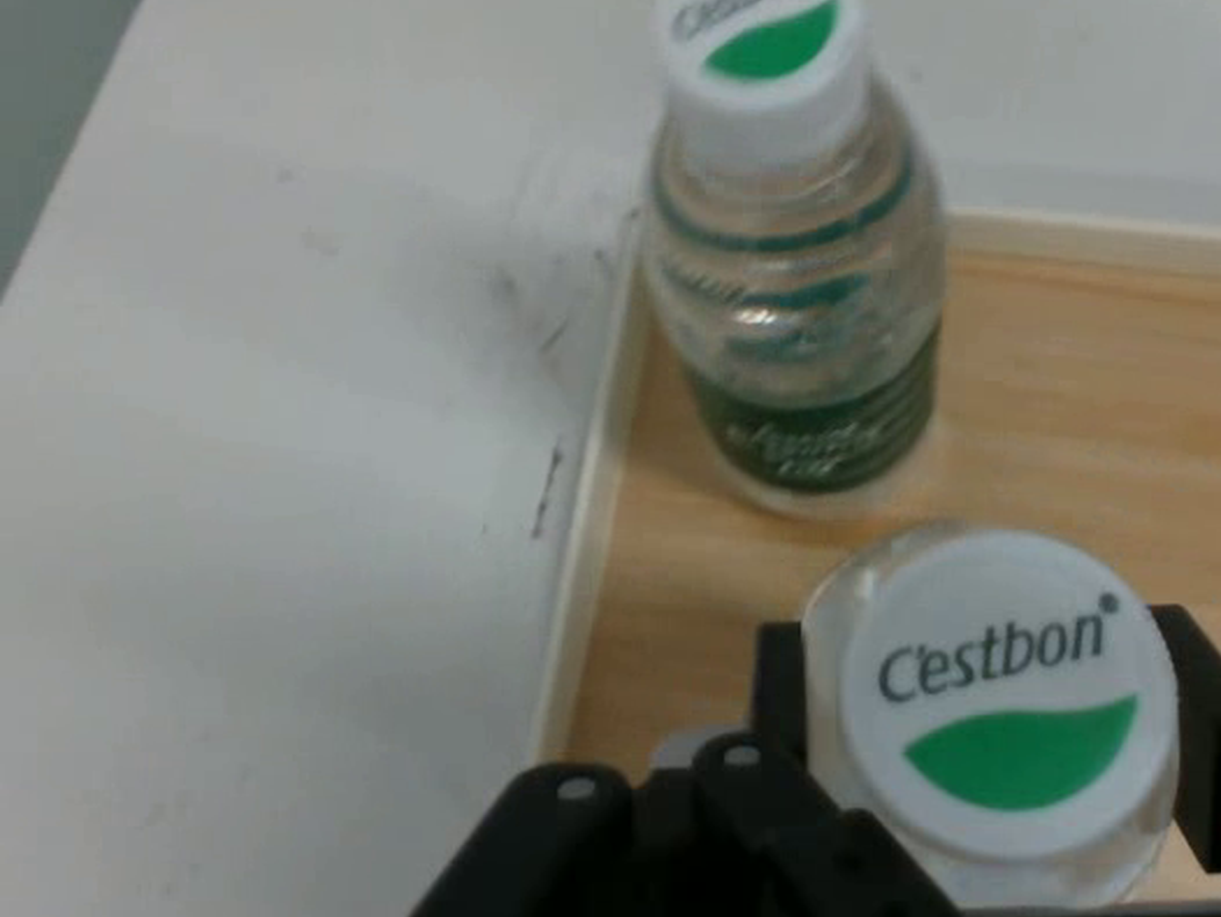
Prompt: Quick one: is the round cap under 1.7 centimetres wide?
Response: No.

Prompt: At what distance from the camera does the round cap appear? [cm] Just the number.
Response: 16.8

